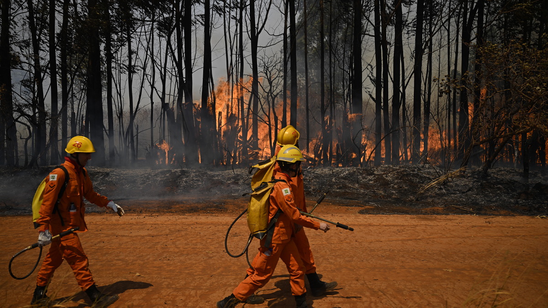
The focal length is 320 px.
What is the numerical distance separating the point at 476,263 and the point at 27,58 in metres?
23.4

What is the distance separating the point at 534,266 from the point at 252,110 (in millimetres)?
17325

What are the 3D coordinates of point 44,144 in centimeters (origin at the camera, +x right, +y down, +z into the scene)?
(-1290, -51, 1797)

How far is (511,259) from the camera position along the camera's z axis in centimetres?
543

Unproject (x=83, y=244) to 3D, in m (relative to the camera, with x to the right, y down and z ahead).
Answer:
(-3.72, 1.77, 6.24)

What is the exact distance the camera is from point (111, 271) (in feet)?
16.2

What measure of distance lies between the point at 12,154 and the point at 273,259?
21136 millimetres

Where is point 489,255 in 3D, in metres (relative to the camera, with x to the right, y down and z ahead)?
(3.84, 1.81, 5.70)

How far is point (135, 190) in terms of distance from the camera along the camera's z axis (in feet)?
45.4

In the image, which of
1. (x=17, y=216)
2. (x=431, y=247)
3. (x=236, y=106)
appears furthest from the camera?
(x=236, y=106)

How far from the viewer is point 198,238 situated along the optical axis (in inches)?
265

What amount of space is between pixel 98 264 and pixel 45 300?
1.85 m

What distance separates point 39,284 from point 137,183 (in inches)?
437

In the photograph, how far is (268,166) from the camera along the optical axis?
3.98 m

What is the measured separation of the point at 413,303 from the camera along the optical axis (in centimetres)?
384

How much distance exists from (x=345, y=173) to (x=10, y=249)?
12.4m

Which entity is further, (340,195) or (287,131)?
(340,195)

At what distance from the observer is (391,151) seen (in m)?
21.3

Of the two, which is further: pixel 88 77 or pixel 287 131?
pixel 88 77

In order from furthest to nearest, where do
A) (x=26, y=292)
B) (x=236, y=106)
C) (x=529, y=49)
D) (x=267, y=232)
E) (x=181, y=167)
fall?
(x=236, y=106)
(x=181, y=167)
(x=529, y=49)
(x=26, y=292)
(x=267, y=232)

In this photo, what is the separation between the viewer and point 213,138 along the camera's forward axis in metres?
18.9

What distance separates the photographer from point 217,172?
1566cm

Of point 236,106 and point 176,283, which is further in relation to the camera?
point 236,106
